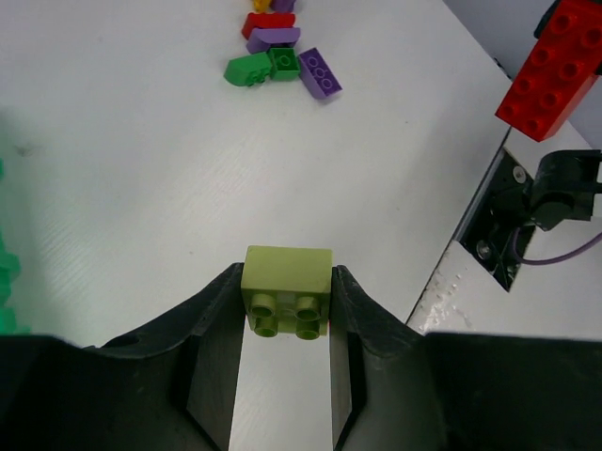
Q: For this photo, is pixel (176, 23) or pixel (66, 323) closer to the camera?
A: Pixel (66, 323)
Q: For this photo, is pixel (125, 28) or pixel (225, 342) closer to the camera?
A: Pixel (225, 342)
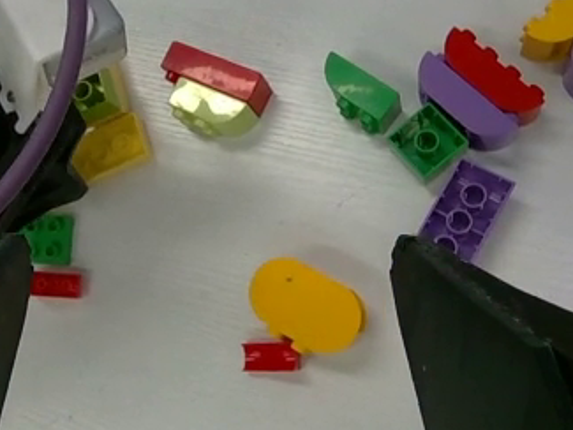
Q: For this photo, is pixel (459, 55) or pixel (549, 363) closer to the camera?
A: Pixel (549, 363)
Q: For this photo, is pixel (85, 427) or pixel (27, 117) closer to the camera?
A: Pixel (27, 117)
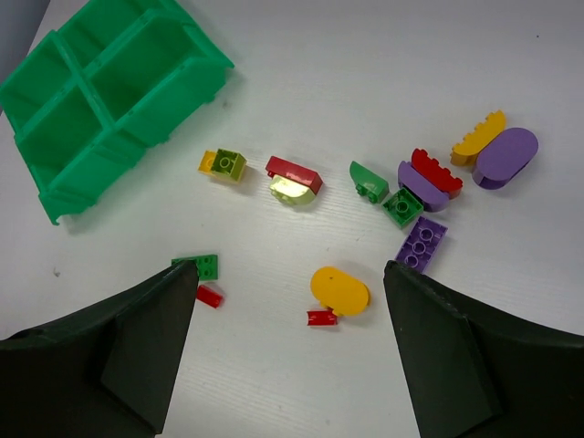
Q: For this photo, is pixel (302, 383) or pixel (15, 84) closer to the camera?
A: Pixel (302, 383)
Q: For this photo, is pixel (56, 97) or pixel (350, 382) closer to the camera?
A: Pixel (350, 382)
